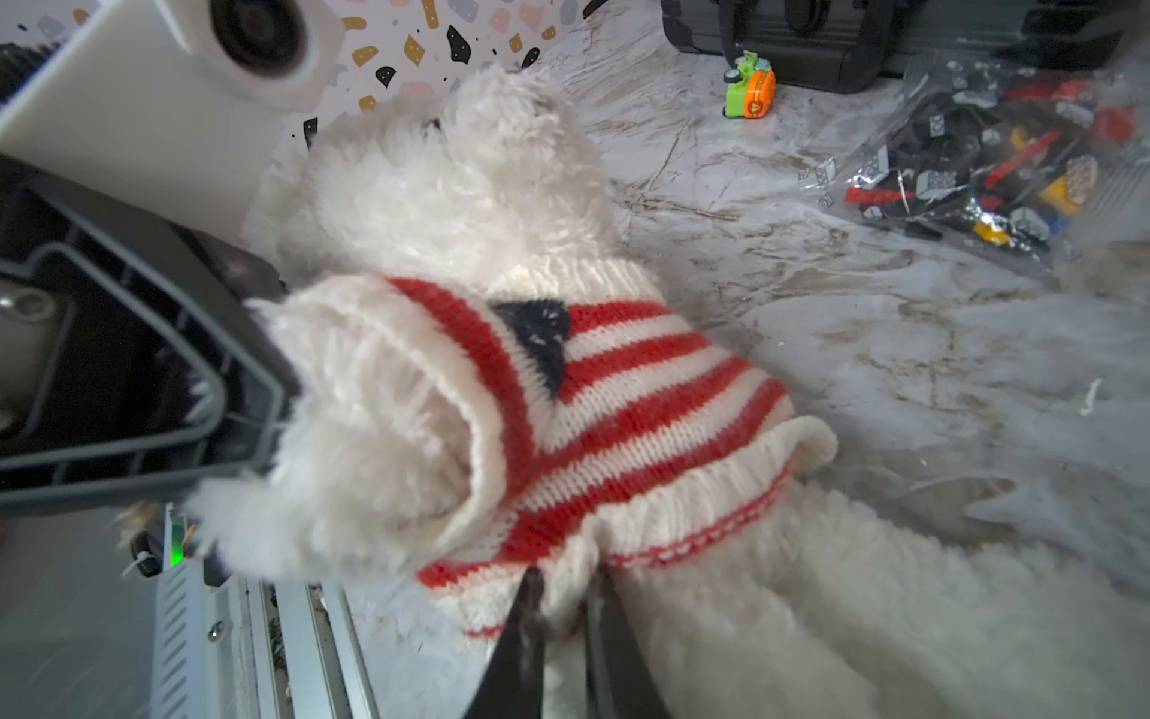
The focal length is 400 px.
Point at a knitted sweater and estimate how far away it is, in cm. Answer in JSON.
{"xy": [636, 438], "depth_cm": 9.6}
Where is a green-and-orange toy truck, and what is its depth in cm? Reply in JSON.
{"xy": [748, 78], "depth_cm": 32.0}
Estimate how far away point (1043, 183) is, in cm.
18.3
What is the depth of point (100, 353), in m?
0.09
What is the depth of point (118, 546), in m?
0.33
